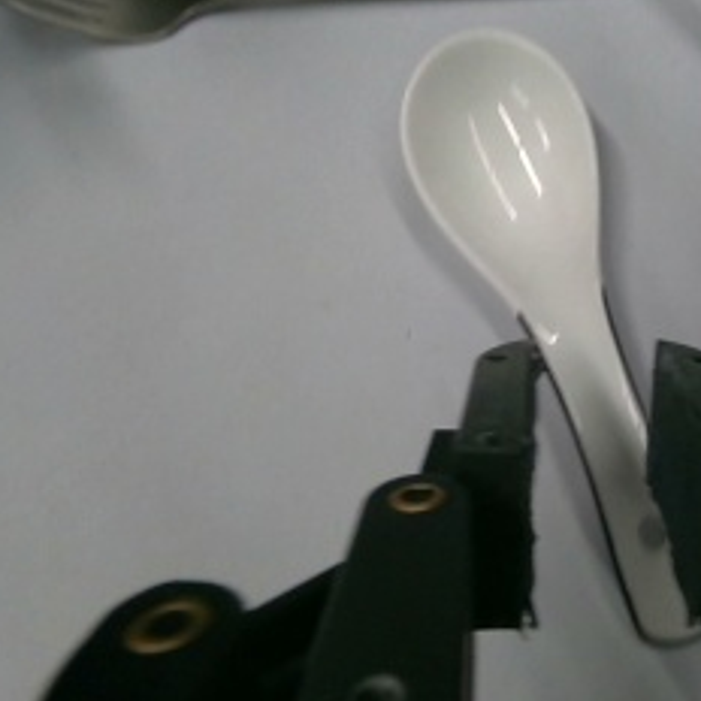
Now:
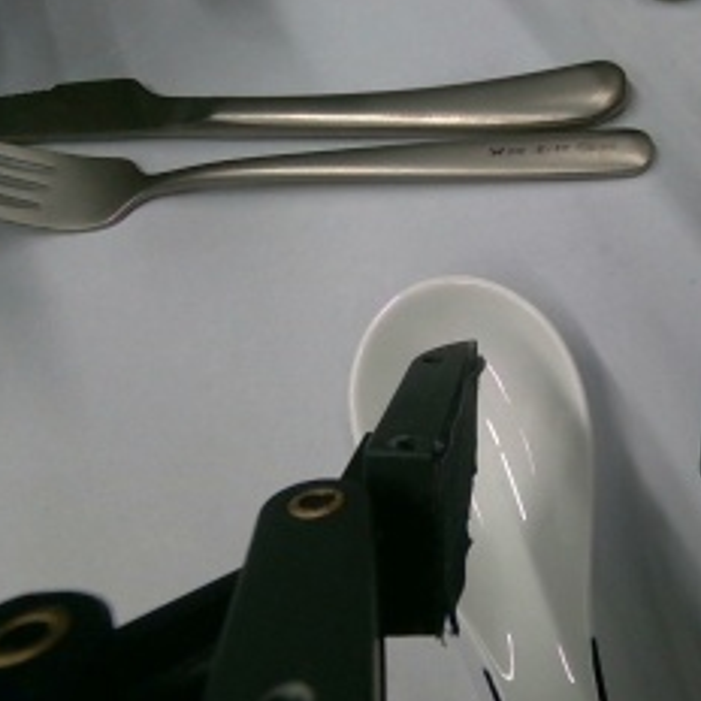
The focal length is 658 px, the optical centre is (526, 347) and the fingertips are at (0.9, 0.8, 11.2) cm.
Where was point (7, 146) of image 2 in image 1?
out of view
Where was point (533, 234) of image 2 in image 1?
[540, 33]
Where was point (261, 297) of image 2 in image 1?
[307, 88]
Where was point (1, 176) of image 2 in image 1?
out of view
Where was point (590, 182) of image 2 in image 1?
out of view
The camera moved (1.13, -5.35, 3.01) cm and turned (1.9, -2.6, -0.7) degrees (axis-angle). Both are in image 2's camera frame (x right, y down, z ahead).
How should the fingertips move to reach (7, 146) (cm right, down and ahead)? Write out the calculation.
Match in image 1: out of view, so can't triangulate
Depth by eye ≈ 17.3 cm
Right of the camera ≈ -13.8 cm
Down from the camera ≈ -5.3 cm
From the fingertips = (right, down, depth) − fingertips = (-13.8, -5.3, 17.3) − (0.9, 0.8, 11.2) = (-14.7, -6.1, 6.1) cm
Would closing now pinch that exact spot? no
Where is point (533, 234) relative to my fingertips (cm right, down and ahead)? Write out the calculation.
Match in image 1: (540, 33)
Lens distortion: small
Without the rotation = (540, 33) rotated by (-1.9, 2.6, 0.7) degrees = (573, 59)
Parallax in y = 59 − 234 = -175 px
Pixels from centre = 59 − 347 = -288 px
Depth = (focal length × move down − pixels from centre × move ahead) / parallax = (658 × (-5.35) − (-288) × 3.01) / (-175) = (-3520.3 − (-866.88)) / (-175) = -2653.42 / (-175) = 15.2 cm
Right of the camera = (x − centre x) × depth / focal length = (533 − 526) × 15.2 / 658 = 0.2 cm
Down from the camera = (y − centre y) × depth / focal length = (234 − 347) × 15.2 / 658 = -2.6 cm
From the fingertips = (right, down, depth) − fingertips = (0.2, -2.6, 15.2) − (0.9, 0.8, 11.2) = (-0.7, -3.4, 4.0) cm
Would closing now pinch that exact spot? no
